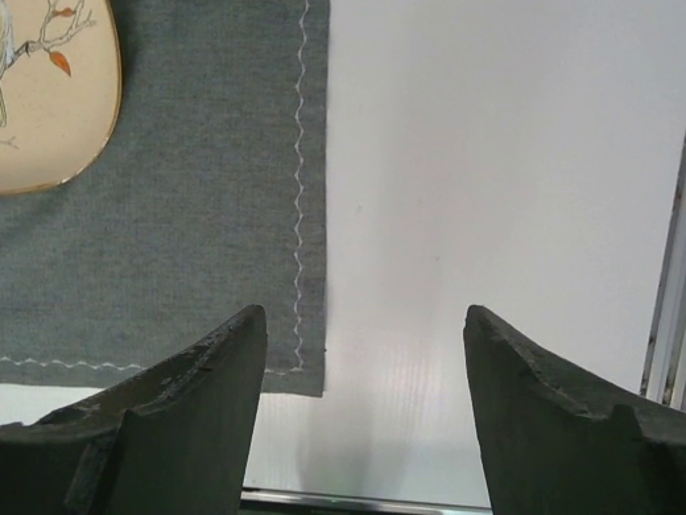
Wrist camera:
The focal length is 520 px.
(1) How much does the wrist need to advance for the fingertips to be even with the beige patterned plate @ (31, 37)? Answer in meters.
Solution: 0.285 m
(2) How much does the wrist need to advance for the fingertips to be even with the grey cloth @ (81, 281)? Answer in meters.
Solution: 0.170 m
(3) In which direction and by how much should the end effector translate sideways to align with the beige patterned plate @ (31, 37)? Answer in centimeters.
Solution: Left: 24.9 cm
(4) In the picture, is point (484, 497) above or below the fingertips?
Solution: Below
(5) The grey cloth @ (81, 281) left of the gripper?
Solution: Yes
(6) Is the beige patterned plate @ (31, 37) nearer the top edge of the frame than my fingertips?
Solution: Yes
